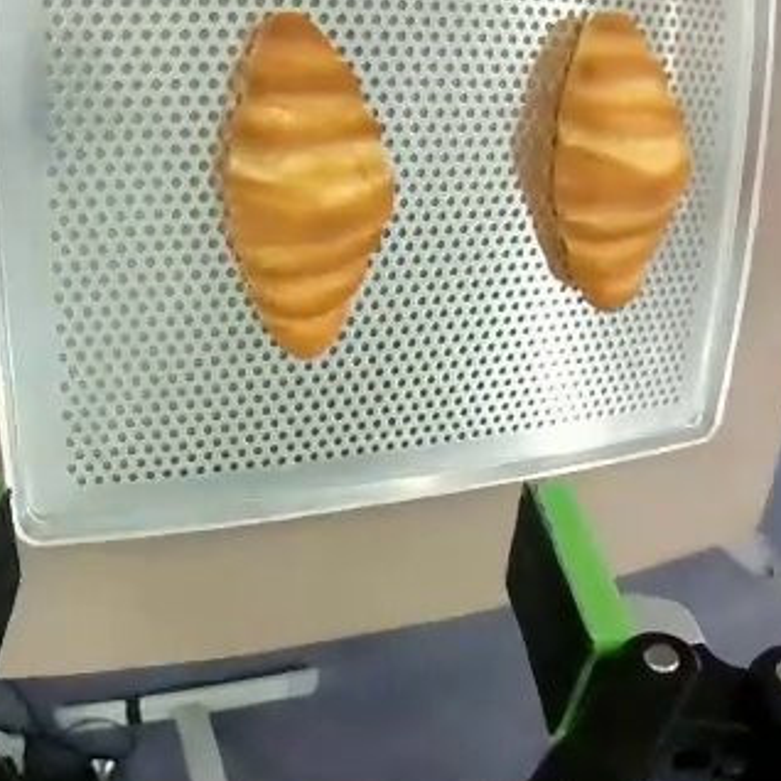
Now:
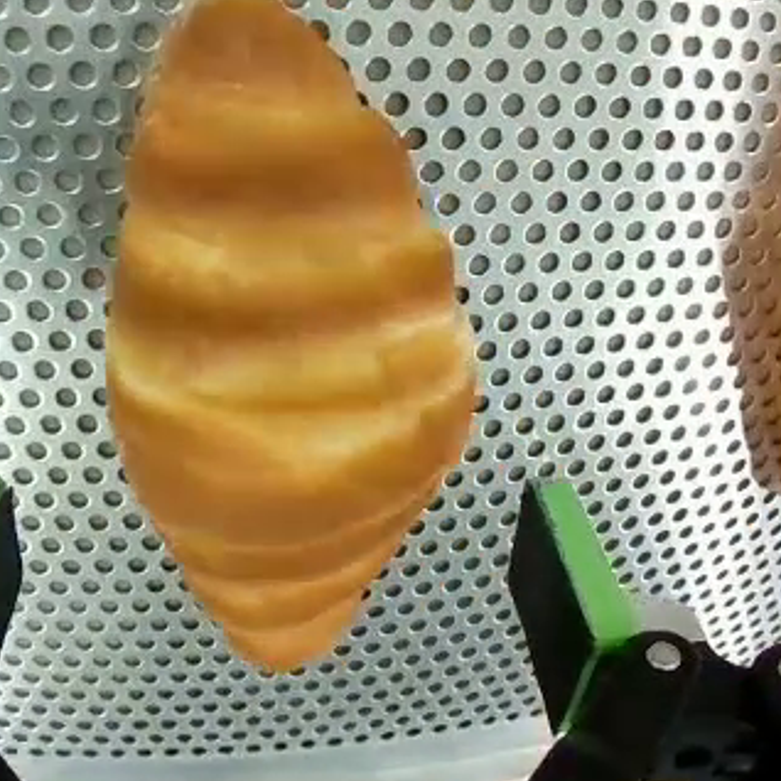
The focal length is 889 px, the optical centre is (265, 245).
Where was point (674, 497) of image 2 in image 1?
[503, 281]
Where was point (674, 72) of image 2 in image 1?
[474, 51]
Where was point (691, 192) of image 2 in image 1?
[488, 108]
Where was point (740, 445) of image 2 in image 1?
[537, 252]
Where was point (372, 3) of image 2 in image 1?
[337, 21]
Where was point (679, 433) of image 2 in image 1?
[500, 240]
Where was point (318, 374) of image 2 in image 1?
[332, 159]
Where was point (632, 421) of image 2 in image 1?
[473, 232]
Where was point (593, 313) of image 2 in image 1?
[445, 169]
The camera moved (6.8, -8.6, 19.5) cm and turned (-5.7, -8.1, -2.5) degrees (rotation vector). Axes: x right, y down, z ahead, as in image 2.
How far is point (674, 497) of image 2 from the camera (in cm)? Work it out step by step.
In image 1: (503, 281)
Lens distortion: too large to triangulate
Estimated depth ≈ 21.7 cm
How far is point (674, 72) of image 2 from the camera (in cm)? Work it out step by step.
In image 1: (474, 51)
Lens distortion: too large to triangulate
Estimated depth ≈ 17.7 cm
